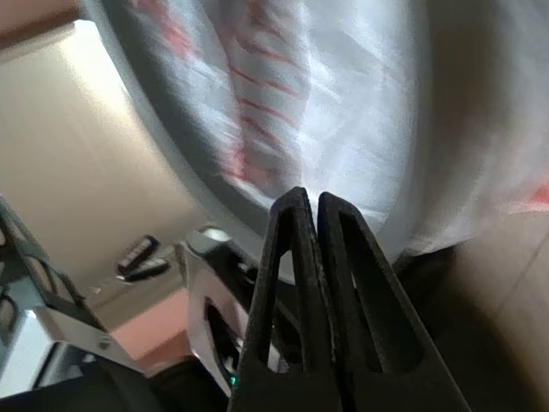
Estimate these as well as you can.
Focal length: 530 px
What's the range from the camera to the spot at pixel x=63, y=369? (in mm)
510mm

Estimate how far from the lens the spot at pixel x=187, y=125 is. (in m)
0.309m

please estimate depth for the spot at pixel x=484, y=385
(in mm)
578mm

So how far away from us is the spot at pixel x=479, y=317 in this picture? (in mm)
617mm

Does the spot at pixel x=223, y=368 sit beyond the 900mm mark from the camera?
Nope

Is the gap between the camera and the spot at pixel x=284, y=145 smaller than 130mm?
Nope

